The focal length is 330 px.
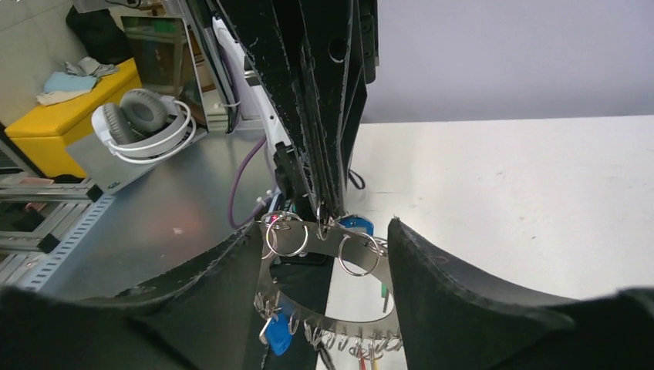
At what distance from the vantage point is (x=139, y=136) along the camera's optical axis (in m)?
0.76

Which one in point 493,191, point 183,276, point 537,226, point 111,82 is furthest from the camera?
point 111,82

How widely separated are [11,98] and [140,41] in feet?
6.11

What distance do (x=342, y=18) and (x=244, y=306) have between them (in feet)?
0.36

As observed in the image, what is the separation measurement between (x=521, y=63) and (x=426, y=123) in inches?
8.23

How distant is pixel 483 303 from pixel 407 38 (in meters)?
0.67

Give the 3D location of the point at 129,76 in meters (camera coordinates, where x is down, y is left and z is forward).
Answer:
(-0.773, 1.375, 2.296)

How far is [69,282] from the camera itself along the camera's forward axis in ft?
1.69

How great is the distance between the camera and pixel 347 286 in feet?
1.45

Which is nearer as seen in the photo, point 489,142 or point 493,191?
point 493,191

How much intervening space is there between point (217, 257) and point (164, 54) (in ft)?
2.71

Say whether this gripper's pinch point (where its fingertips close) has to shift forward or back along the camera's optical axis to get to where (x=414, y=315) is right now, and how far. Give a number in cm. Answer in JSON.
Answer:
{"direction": "back", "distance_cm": 4.6}

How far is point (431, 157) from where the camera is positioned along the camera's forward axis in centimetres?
60.5

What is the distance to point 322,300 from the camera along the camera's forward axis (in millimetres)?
431

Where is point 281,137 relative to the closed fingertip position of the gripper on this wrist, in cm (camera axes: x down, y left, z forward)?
(-8.4, 6.0, 28.7)

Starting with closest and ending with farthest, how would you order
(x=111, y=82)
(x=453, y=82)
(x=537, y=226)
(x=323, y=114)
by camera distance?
(x=323, y=114) < (x=537, y=226) < (x=453, y=82) < (x=111, y=82)

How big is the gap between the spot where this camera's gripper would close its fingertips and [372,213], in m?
0.38

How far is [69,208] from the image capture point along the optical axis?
2.142 ft

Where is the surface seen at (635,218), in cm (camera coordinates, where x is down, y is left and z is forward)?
(4.2, -42.2, 45.3)

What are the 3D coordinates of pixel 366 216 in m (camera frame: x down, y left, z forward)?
(0.046, -0.061, 0.524)

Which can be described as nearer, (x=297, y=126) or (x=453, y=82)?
(x=297, y=126)

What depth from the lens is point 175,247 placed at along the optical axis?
537 millimetres

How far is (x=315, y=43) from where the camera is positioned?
13.0 centimetres

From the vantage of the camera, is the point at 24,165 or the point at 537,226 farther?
the point at 24,165

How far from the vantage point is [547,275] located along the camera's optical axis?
1.350ft

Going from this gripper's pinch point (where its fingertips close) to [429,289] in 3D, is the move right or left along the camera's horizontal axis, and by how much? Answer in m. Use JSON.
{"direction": "right", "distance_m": 0.029}

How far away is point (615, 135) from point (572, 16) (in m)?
0.22
